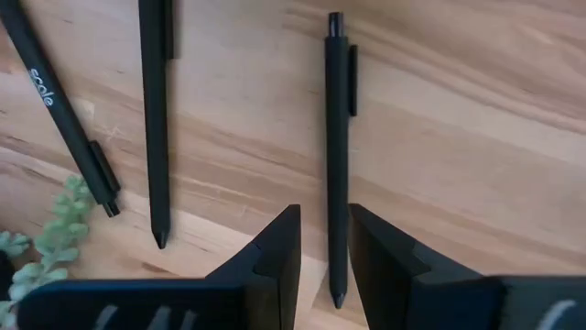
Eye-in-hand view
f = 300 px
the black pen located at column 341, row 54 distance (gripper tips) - 7 cm.
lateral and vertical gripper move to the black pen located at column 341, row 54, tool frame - 1 cm right and 6 cm up.
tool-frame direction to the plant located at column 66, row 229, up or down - Down.
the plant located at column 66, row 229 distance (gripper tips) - 16 cm.
